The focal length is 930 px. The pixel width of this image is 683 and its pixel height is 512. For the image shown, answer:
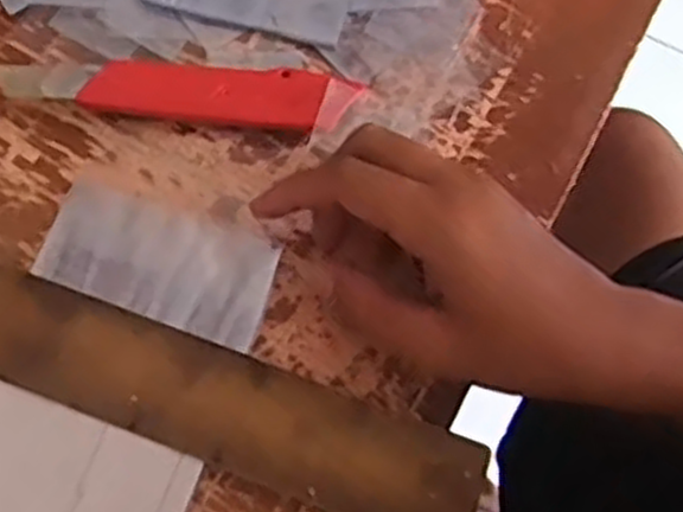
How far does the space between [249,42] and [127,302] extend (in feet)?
0.48

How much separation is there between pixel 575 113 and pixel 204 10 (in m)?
0.20

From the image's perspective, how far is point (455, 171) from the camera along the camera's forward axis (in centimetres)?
38.8

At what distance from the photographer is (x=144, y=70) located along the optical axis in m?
0.44

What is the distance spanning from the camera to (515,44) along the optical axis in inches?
18.55

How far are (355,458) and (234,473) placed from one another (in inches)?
2.06

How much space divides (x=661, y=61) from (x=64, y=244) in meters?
1.32

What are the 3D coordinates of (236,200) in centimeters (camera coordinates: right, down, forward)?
(-5.0, -2.7, 44.3)

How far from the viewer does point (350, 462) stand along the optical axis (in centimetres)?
40.3

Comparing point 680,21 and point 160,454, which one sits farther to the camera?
point 680,21

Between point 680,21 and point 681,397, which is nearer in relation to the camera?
point 681,397

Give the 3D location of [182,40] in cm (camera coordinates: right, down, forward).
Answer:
(-8.1, -11.0, 46.4)

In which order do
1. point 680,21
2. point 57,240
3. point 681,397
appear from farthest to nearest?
1. point 680,21
2. point 57,240
3. point 681,397

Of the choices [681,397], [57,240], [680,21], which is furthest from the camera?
[680,21]

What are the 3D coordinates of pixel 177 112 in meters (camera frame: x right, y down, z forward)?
(-0.079, -0.070, 0.442)

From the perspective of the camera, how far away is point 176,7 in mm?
462

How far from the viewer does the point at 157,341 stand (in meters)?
0.42

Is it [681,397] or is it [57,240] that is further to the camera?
[57,240]

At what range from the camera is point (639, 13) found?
1.578ft

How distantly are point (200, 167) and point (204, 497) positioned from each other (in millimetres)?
151

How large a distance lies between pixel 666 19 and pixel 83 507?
1365 millimetres

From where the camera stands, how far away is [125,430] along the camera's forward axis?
40.6 centimetres

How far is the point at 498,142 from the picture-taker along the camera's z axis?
0.46m
